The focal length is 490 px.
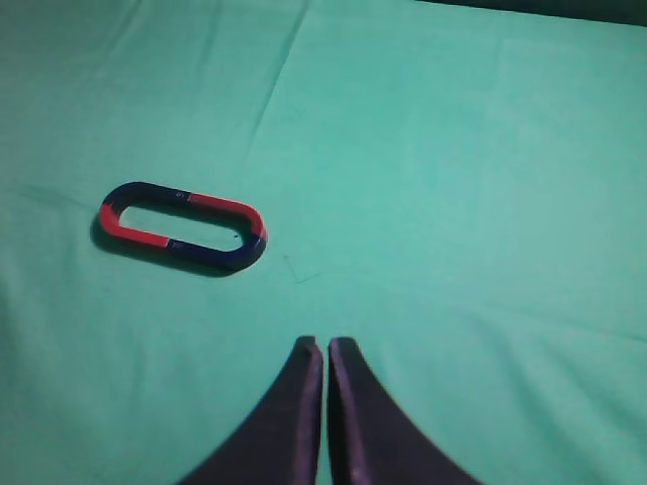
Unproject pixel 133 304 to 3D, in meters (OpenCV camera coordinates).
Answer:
(-0.169, 0.071, 0.439)

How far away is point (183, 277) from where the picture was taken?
1.473ft

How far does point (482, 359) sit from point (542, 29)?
38.3 centimetres

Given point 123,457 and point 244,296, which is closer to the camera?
point 123,457

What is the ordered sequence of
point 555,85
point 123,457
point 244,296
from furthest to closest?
point 555,85, point 244,296, point 123,457

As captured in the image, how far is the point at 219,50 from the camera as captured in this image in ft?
1.969

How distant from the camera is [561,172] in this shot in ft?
1.524

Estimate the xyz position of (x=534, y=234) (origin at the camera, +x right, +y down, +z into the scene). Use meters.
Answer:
(0.182, 0.009, 0.436)

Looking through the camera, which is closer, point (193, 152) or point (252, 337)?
point (252, 337)

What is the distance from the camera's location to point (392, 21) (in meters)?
0.591

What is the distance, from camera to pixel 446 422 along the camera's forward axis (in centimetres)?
36.8

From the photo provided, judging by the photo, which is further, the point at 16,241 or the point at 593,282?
the point at 16,241

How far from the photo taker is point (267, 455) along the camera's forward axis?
0.069 metres

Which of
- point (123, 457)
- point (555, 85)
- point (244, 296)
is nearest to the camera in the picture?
point (123, 457)

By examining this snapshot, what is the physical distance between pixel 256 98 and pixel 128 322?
0.274 metres

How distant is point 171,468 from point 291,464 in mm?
352

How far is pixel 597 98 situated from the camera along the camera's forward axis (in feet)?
1.648

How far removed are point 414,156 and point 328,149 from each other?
88 millimetres

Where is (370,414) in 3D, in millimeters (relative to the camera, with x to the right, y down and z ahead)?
(7, 31, 81)

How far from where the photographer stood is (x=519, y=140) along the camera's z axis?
487 millimetres

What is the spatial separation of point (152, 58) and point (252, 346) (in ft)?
1.277

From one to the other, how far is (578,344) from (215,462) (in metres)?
0.387

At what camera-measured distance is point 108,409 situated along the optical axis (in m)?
0.393
